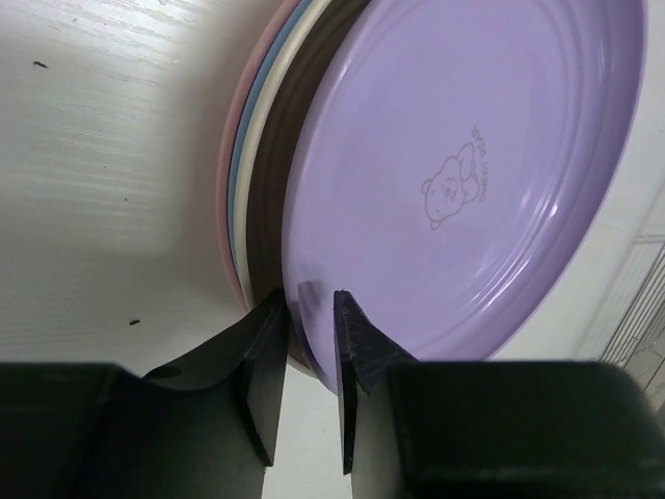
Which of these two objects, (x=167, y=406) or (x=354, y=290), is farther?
(x=354, y=290)

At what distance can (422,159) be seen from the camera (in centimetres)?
18.5

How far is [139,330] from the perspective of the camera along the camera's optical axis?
0.549 ft

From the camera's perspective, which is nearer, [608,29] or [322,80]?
[322,80]

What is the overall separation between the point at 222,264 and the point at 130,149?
0.199 feet

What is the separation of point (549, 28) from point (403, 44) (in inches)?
3.25

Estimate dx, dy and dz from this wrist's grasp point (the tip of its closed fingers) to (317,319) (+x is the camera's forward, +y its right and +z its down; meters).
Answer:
(0.018, 0.002, 0.010)

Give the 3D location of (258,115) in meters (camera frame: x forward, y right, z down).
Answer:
(0.118, -0.019, -0.040)

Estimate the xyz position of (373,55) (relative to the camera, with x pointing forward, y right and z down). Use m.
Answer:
(0.141, 0.017, -0.069)

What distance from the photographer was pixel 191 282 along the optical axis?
0.172 meters

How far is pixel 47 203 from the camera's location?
129 mm

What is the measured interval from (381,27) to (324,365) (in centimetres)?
12.7

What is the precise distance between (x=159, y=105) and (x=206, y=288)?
3.02 inches

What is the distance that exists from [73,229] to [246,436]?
3.96 inches

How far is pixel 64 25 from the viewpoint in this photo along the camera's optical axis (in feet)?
0.372

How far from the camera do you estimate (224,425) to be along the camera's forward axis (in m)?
0.064

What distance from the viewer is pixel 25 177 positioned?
123 millimetres

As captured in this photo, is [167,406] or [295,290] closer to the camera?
[167,406]

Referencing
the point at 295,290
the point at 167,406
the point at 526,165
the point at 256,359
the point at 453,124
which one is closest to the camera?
the point at 167,406

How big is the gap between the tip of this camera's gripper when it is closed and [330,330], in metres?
0.031

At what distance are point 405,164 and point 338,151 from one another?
0.040 m

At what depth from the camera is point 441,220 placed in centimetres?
20.9

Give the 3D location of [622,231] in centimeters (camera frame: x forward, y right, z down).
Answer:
(44.6, 33.0, -2.5)

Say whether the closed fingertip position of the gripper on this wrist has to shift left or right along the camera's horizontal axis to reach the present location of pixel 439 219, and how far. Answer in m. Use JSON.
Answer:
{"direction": "right", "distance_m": 0.064}

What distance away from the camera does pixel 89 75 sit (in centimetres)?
12.1

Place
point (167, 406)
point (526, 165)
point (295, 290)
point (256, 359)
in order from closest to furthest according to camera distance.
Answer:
1. point (167, 406)
2. point (256, 359)
3. point (295, 290)
4. point (526, 165)

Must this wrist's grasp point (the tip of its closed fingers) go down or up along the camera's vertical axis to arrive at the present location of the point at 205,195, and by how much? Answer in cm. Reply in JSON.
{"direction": "up", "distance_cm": 3.9}
